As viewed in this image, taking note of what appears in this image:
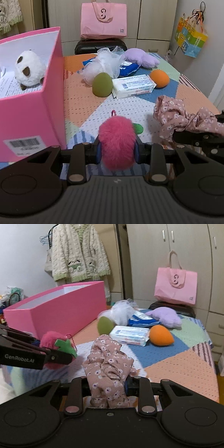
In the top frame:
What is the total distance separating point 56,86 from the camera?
0.596 feet

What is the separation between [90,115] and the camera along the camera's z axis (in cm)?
23.5

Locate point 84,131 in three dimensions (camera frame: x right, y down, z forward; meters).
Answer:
(-0.042, 0.030, 0.211)

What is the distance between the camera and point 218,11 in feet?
1.603

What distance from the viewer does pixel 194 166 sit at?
0.062 metres

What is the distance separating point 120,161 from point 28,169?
78 millimetres

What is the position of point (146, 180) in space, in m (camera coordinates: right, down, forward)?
(0.016, 0.033, 0.060)

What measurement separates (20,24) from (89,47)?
2.273ft

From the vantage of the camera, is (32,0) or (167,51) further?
(167,51)

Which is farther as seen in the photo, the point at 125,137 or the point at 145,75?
the point at 145,75

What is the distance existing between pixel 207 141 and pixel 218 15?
893mm

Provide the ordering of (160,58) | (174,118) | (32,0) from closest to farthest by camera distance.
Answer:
(174,118) → (160,58) → (32,0)

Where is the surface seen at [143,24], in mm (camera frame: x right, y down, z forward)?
(248, -708, 961)

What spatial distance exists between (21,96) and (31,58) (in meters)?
0.206

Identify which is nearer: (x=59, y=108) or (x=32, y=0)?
(x=59, y=108)

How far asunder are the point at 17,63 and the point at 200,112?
1.133ft

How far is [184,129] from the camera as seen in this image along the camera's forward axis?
0.511 ft

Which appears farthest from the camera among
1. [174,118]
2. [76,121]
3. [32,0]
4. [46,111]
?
[32,0]

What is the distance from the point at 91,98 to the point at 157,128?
13.2cm

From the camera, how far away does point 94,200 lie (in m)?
0.048

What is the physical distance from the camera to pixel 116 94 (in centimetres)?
26.3

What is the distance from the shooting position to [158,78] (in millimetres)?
276
